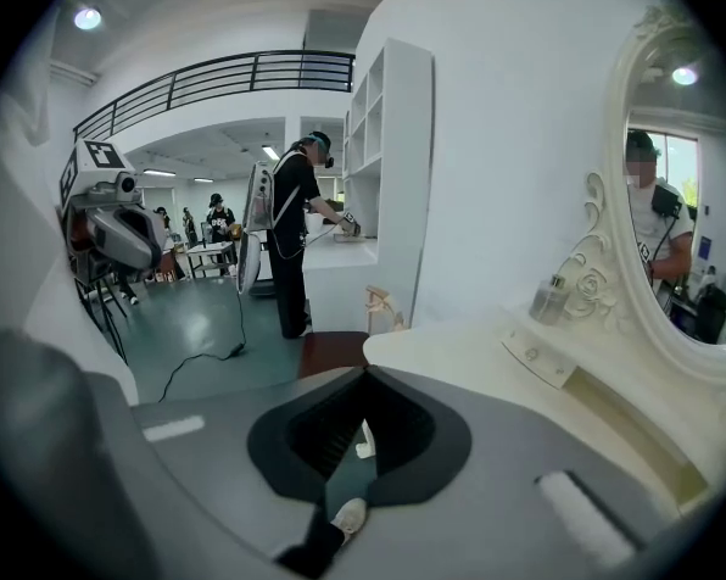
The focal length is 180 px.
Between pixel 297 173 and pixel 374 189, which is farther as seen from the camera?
pixel 374 189

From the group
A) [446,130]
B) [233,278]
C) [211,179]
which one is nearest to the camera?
[446,130]

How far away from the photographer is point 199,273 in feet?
10.344

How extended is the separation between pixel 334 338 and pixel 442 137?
3.985ft

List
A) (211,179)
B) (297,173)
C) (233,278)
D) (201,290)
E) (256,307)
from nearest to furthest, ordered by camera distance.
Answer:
(297,173)
(256,307)
(201,290)
(233,278)
(211,179)

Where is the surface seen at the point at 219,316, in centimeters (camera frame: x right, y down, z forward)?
(-168.7, 32.1, 186.1)

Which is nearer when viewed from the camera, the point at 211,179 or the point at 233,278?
the point at 233,278

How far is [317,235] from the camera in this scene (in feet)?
5.397

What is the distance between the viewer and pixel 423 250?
40.21 inches

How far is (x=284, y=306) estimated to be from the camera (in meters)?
1.439

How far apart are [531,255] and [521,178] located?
0.245 metres

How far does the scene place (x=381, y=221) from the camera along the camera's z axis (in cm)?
88.4

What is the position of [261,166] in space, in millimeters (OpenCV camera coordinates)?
(-717, -855, 1040)

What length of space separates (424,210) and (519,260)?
57.9cm

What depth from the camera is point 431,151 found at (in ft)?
2.591

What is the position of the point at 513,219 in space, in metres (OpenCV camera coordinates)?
(0.493, -0.227, 0.475)

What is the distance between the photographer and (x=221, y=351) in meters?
1.362

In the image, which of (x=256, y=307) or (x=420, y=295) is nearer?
(x=420, y=295)

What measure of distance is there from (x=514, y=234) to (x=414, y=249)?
559mm

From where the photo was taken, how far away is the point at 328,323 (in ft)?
3.427

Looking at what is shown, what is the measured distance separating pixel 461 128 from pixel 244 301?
2.667 m

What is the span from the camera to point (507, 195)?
1.560 ft

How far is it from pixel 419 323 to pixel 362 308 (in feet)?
1.296
